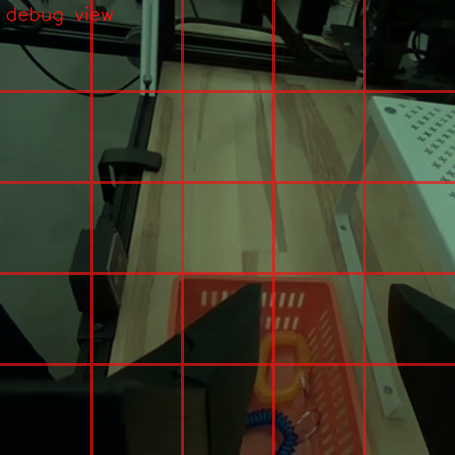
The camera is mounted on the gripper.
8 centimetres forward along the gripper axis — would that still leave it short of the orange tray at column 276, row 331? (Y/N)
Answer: Y
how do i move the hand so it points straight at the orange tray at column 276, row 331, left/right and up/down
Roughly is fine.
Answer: Correction is 2 centimetres to the left and 12 centimetres down.
